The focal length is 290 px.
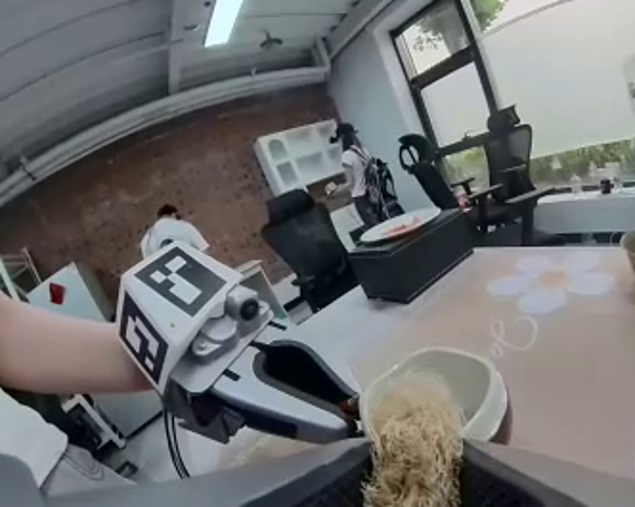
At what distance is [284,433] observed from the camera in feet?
0.614

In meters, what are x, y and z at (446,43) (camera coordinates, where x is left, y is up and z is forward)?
(-1.102, 2.166, 2.432)

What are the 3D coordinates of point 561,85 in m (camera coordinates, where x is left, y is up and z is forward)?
(-1.828, 1.507, 1.679)

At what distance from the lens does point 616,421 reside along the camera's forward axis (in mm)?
103

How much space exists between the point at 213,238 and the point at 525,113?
3.326m

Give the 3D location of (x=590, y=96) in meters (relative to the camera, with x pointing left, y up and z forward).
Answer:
(-1.978, 1.379, 1.506)

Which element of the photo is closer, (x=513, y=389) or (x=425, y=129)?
(x=513, y=389)

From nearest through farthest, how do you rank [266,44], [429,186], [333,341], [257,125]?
1. [333,341]
2. [429,186]
3. [266,44]
4. [257,125]

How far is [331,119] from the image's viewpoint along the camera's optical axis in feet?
12.622

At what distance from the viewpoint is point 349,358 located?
0.377m

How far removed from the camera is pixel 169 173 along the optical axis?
3.137 meters

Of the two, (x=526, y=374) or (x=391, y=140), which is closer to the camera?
(x=526, y=374)

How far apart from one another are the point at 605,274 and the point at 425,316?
25.8cm

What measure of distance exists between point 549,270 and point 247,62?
3.755m

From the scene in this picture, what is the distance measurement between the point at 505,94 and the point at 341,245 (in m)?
2.069

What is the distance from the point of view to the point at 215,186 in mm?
3312

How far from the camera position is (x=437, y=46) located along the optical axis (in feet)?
8.347

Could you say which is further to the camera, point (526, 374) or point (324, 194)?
point (324, 194)

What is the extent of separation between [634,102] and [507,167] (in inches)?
41.39

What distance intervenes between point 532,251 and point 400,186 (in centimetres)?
312.0

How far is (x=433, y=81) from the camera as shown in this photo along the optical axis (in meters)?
2.771

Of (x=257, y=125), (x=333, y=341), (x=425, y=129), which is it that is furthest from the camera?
(x=257, y=125)

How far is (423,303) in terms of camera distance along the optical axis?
1.378 feet
